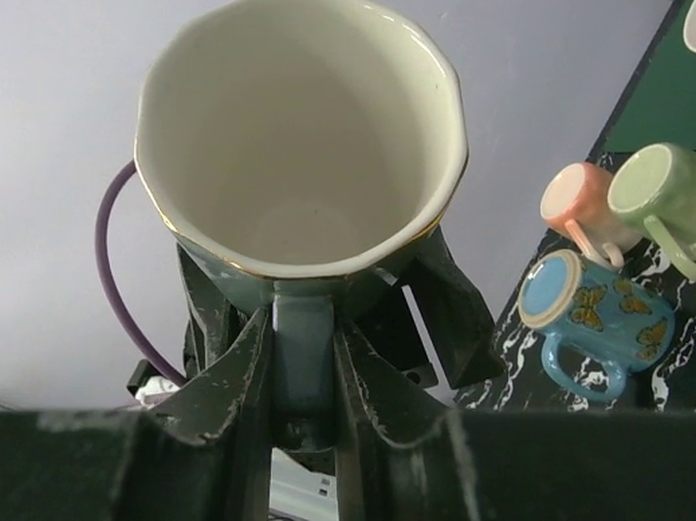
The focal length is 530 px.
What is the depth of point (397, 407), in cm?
8.1
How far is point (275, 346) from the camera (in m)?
0.119
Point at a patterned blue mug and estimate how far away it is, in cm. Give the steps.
Pixel: (586, 308)
Edge pixels: (559, 385), (616, 274)
Span in pixels = sqrt((616 - 559)**2 + (385 - 274)**2) = 125 px
True span ~ 11.6 cm
Depth = focal length * true span / span in pixels = 530 * 11.6 / 125 = 49.2 cm
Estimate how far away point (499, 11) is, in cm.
74.8
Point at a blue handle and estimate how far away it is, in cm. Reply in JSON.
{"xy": [616, 370], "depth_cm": 49.5}
